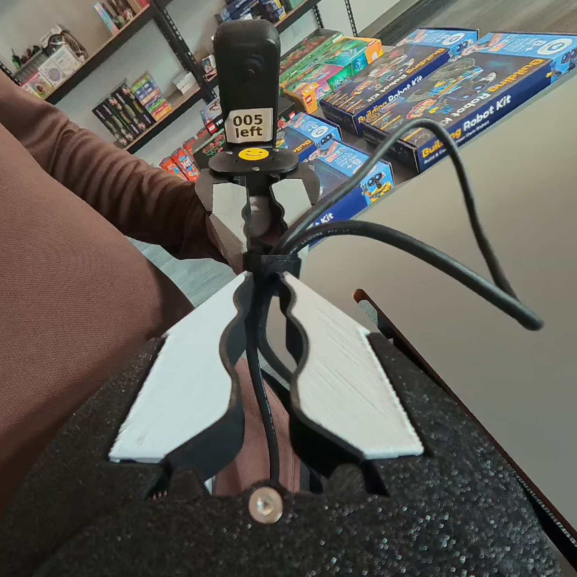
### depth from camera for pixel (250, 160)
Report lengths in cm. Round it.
26 cm

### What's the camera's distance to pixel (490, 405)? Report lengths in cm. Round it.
34 cm

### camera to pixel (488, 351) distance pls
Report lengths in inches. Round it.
15 in

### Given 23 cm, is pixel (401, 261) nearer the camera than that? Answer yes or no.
no

